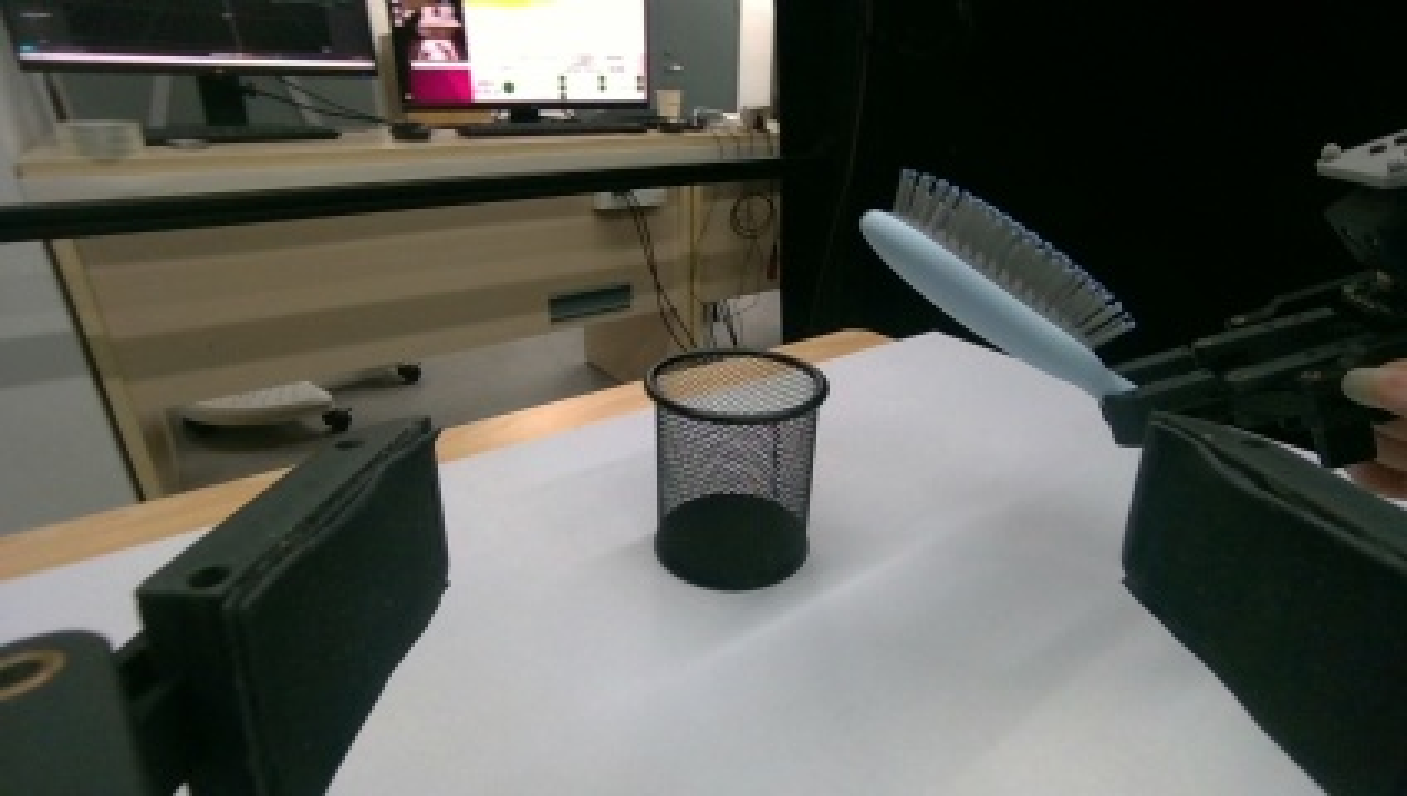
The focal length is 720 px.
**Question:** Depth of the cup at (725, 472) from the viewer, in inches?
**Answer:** 13.0 inches.

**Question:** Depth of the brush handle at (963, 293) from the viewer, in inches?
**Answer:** 11.1 inches.

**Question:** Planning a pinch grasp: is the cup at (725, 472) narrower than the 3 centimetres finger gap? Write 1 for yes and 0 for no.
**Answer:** 0

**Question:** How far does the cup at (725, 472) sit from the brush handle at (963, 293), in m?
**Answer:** 0.129 metres.

